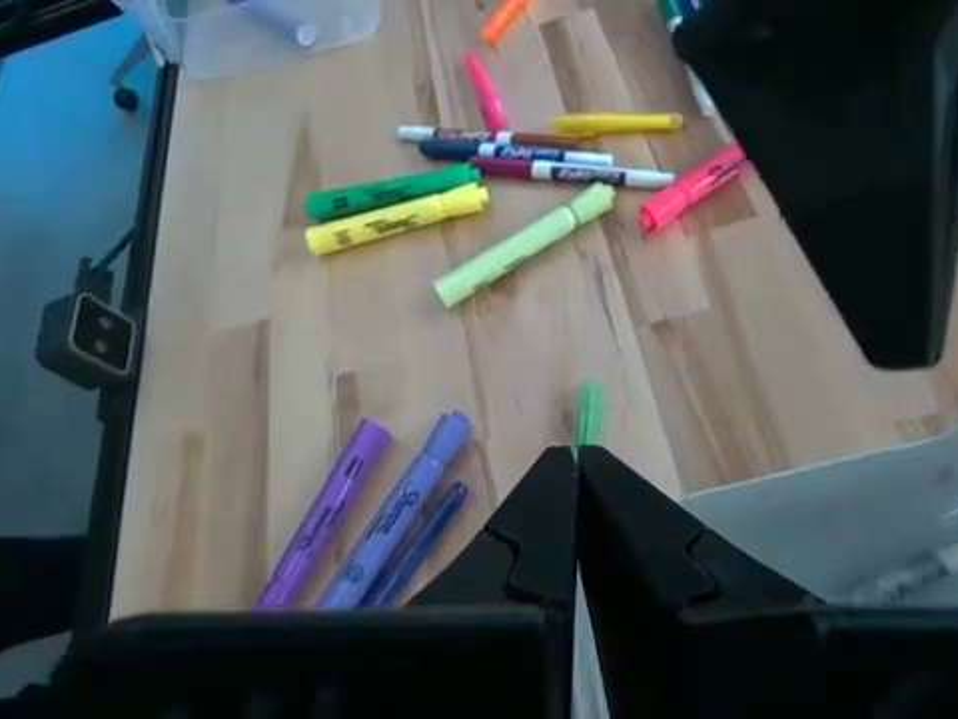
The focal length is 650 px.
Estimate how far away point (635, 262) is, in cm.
37.7
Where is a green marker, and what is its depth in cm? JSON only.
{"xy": [589, 206], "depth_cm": 38.9}
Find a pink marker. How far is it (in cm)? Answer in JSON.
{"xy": [487, 96], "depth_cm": 45.9}
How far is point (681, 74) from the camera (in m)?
0.437
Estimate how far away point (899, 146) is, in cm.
12.0
